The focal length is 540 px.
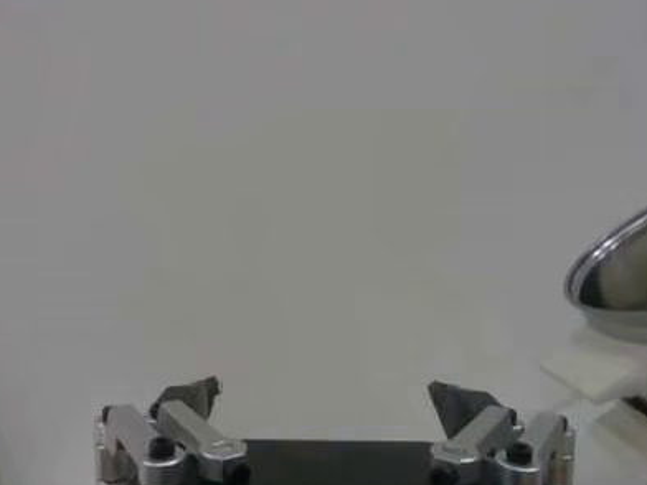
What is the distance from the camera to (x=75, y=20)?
0.70 metres

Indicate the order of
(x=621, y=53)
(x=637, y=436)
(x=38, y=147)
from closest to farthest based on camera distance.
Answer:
(x=637, y=436)
(x=621, y=53)
(x=38, y=147)

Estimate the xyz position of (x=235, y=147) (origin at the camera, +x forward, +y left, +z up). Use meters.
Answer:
(0.697, 0.114, 0.121)

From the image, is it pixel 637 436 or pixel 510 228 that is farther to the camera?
pixel 510 228

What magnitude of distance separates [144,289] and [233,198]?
0.558 feet

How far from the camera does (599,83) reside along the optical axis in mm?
659

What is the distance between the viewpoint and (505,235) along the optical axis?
0.68 m

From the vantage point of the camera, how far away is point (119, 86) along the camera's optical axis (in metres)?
0.70

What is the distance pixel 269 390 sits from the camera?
27.72 inches

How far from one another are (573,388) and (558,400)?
1.300 feet

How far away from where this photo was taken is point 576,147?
26.25 inches

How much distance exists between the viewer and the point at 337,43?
26.85 inches

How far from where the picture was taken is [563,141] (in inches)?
26.29

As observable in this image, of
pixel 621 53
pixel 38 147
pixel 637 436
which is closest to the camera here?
pixel 637 436

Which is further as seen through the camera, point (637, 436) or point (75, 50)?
point (75, 50)

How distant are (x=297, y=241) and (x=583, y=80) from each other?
39.5 centimetres

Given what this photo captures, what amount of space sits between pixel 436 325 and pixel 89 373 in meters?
0.47

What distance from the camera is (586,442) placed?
58.8cm

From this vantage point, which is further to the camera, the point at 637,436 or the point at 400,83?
the point at 400,83

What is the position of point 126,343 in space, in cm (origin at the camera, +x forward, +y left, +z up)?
(71.5, 26.5, -13.6)

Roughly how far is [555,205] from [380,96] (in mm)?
253

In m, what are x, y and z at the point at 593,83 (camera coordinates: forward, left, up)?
(0.660, -0.321, 0.189)

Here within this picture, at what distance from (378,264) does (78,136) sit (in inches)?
16.93
